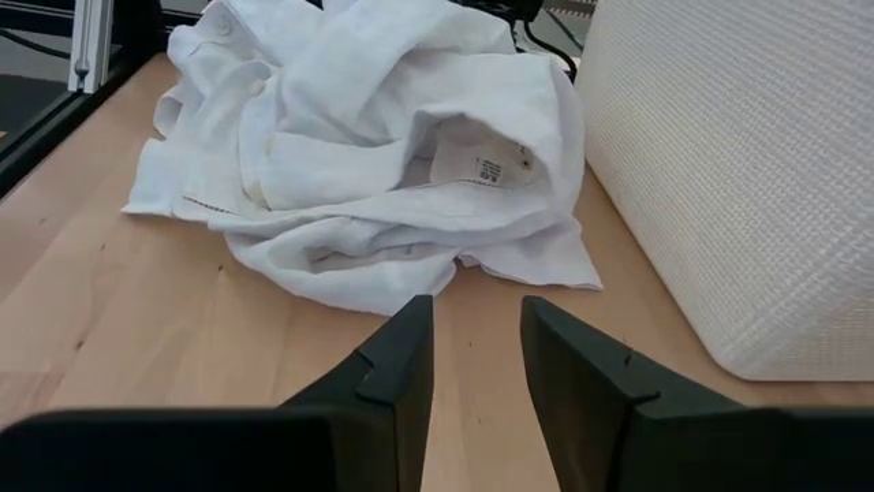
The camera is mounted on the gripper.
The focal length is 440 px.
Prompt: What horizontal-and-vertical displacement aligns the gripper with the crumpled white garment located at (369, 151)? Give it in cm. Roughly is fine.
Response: 6 centimeters left, 1 centimeter up.

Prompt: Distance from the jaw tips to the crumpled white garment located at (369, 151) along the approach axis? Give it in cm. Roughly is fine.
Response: 21 centimeters.

